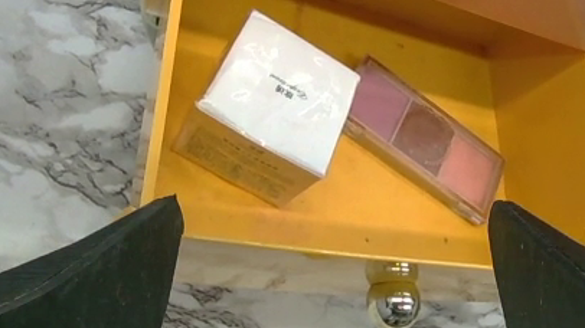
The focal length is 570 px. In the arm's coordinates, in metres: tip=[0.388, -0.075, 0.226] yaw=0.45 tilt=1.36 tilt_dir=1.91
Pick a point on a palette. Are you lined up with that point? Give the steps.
Palette: pixel (394, 121)
Going straight down, the gripper lands at: (170, 323)
Error right in the picture ≈ 0.081 m
Error up in the picture ≈ 0.096 m
Picture right, in the arm's axes = (cos(yaw), sin(yaw)) = (cos(0.45), sin(0.45)) = (0.900, 0.435)
Picture up, in the arm's axes = (-sin(yaw), cos(yaw)) = (-0.435, 0.900)
Move = error right × picture right + error up × picture up = 0.081 × (0.900, 0.435) + 0.096 × (-0.435, 0.900) = (0.031, 0.122) m
Goal = tip + move = (0.388, -0.075) + (0.031, 0.122) = (0.419, 0.047) m
Distance to move = √(0.031² + 0.122²) = 0.126 m
Lined up (within 0.02 m)? 0.126 ≥ 0.02, so no
